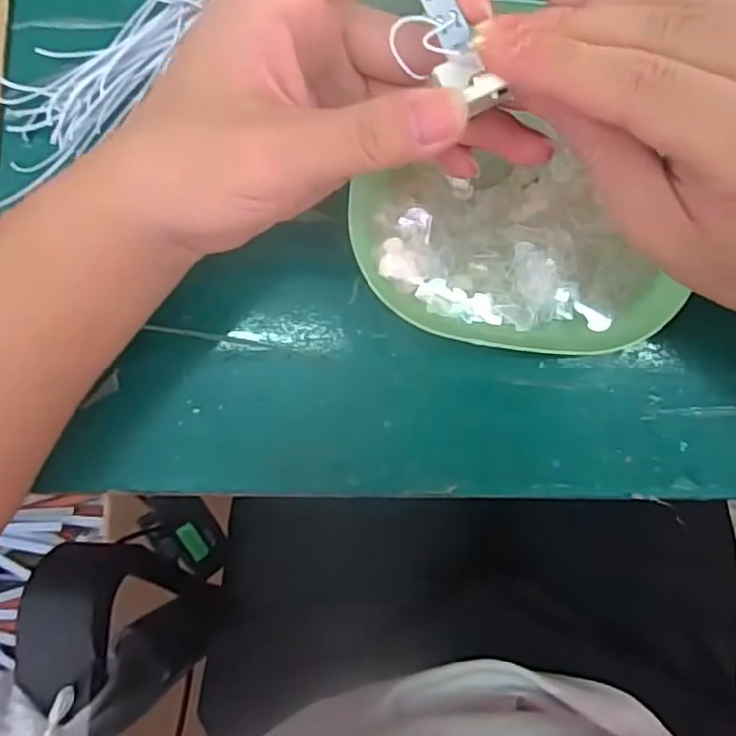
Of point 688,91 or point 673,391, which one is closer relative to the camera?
point 688,91

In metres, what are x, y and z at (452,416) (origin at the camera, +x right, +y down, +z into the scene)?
(0.037, 0.019, 0.278)

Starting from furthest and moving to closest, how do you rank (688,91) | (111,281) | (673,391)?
(673,391), (111,281), (688,91)

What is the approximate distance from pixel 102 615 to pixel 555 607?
299 millimetres

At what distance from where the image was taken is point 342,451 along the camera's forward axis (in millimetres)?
288

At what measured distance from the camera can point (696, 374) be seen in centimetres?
26.4

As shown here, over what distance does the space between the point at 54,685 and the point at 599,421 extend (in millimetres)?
368

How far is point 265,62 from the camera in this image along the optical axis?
0.180m

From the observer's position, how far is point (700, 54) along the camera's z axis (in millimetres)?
139

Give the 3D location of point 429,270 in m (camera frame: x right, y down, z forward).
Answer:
(0.027, -0.042, 0.270)

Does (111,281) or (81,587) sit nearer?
(111,281)

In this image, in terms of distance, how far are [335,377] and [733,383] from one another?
0.171 metres

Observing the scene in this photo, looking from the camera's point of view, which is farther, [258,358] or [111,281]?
[258,358]

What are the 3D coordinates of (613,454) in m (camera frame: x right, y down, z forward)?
(0.104, 0.036, 0.270)

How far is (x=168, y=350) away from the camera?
0.292 meters

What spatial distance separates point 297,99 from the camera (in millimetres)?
185

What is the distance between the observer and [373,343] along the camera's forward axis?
284 millimetres

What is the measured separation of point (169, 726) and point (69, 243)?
1.696 feet

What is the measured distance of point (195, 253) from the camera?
0.234 metres

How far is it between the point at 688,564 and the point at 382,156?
1.393 feet

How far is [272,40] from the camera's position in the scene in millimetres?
179

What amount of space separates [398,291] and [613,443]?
11.1cm

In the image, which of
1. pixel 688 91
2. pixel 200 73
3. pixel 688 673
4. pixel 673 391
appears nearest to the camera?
pixel 688 91
